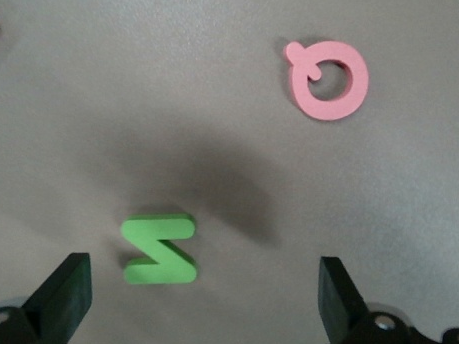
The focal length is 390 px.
To put a marker next to the green letter at (x=160, y=248) on the side farthest from the pink letter at (x=326, y=79), should it go on the left or right of the green letter at (x=160, y=248) in the photo?
Answer: left
Which should a helper touch first if told to work through the objects from right to left in this photo, the pink letter at (x=326, y=79) or the green letter at (x=160, y=248)?
Answer: the pink letter
